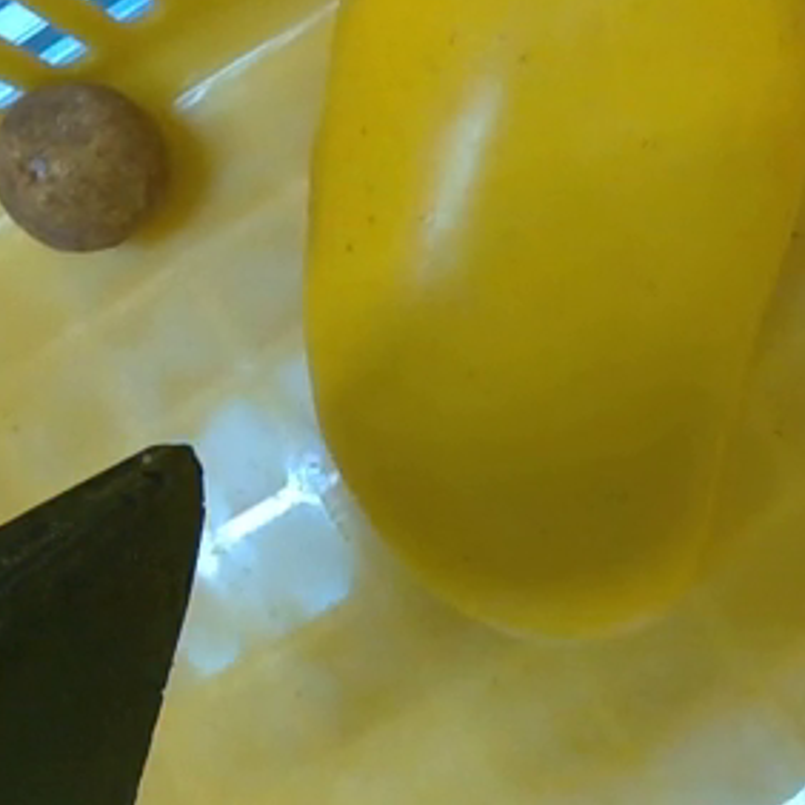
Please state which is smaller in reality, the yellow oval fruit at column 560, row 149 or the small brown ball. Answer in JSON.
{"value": "small brown ball"}
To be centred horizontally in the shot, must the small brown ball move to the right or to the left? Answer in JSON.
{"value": "right"}
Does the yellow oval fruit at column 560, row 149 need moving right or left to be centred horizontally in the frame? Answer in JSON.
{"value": "left"}
